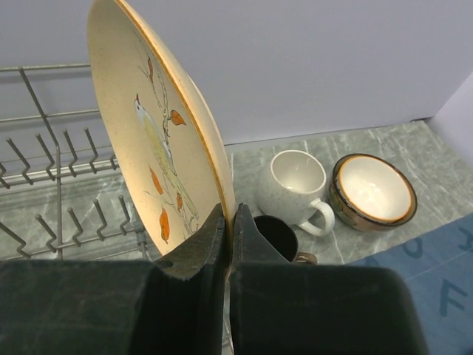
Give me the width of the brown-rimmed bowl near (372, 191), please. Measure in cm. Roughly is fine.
13

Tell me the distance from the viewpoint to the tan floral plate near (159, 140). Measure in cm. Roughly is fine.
21

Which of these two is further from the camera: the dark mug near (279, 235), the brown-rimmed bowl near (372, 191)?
brown-rimmed bowl

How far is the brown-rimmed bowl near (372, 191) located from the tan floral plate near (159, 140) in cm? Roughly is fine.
37

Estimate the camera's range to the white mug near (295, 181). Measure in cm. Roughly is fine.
44

